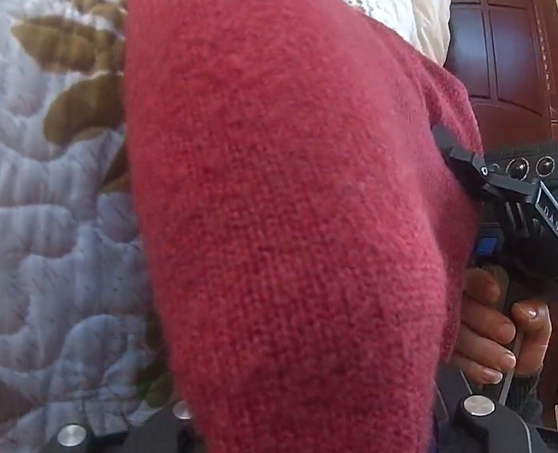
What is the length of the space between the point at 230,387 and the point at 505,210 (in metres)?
0.20

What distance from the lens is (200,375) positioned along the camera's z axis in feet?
0.24

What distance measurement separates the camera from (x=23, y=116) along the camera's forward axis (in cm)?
9.9

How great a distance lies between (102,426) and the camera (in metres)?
0.12

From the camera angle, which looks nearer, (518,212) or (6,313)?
(6,313)

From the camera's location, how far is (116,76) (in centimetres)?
13.3

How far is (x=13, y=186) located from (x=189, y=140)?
0.06m

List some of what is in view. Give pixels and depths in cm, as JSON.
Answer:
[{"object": "red knit sweater", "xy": [285, 203], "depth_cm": 7.8}]

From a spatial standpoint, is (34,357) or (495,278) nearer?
(34,357)

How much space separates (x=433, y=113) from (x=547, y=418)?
1024mm

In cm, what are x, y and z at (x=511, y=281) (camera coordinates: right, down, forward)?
(16.0, 3.9, 24.2)

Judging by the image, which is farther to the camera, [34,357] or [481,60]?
[481,60]

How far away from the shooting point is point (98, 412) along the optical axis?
115mm

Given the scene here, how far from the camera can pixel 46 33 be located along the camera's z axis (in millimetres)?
109

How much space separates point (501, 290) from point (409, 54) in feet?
0.56

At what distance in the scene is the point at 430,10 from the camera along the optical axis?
0.81 meters

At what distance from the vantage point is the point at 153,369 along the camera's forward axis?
13.4 cm

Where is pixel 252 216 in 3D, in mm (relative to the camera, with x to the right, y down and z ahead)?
(-5, -2, 79)
